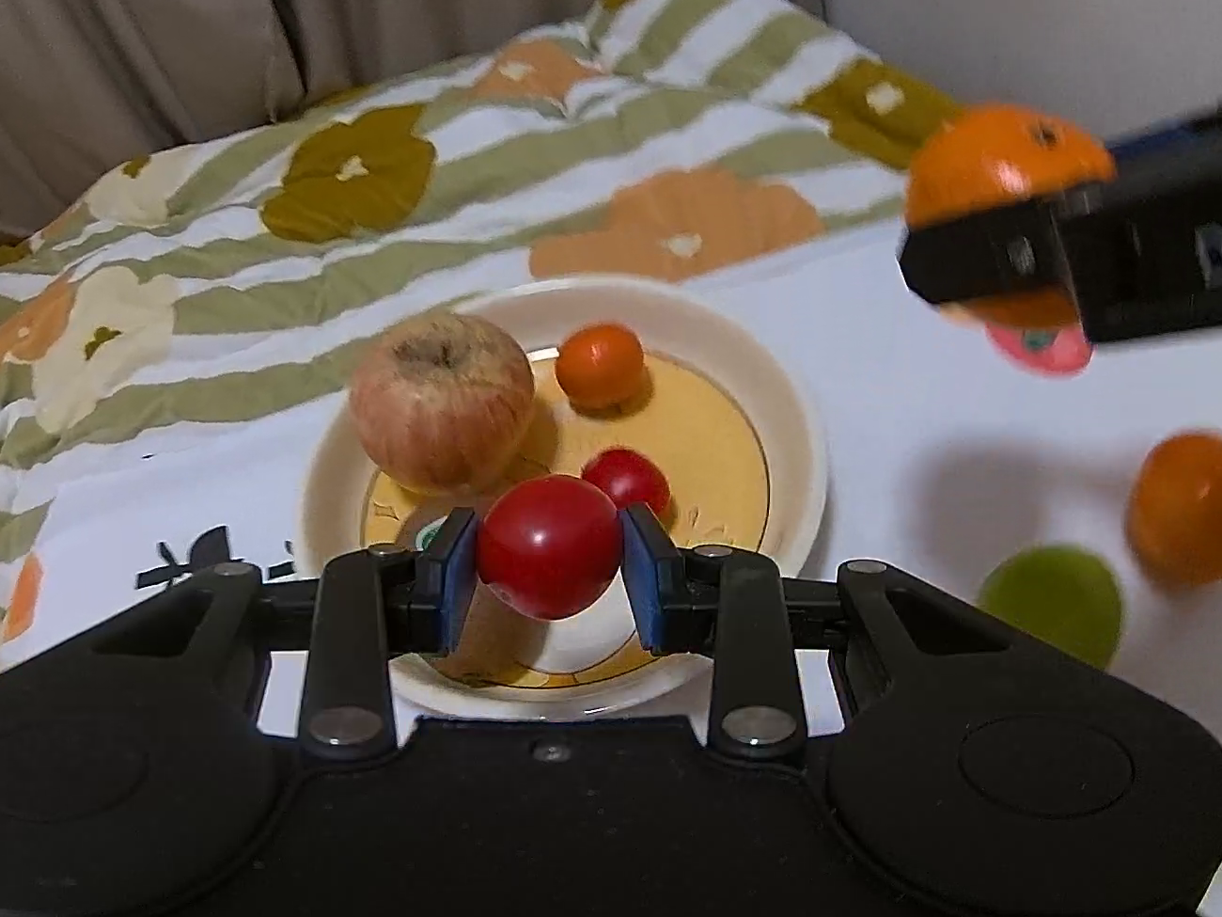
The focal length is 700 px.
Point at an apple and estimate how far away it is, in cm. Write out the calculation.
Pixel: (442, 403)
Endpoints: (388, 476), (495, 325)
Size in the image = √((495 - 388)² + (476 - 325)²) = 185 px
Real size ≈ 6.8 cm
Depth = focal length × real size / size in the image = 700 × 6.8 / 185 = 25.7 cm
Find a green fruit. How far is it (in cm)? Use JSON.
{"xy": [1053, 601], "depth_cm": 15.2}
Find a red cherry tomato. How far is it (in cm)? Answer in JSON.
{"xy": [550, 540], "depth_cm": 13.2}
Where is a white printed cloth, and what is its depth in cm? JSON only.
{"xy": [893, 371], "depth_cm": 28.2}
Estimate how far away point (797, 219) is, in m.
0.636
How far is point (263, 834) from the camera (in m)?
0.045
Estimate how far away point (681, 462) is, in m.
0.265
